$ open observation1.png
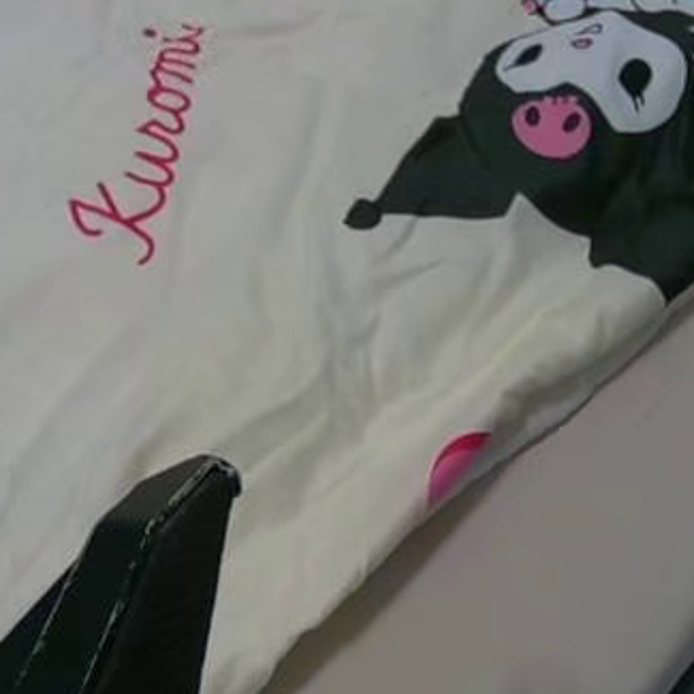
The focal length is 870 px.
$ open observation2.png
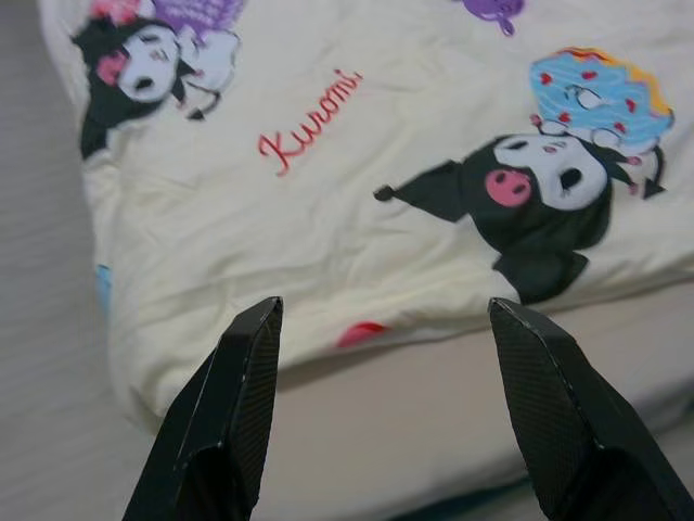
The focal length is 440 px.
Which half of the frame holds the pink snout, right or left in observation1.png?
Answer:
right
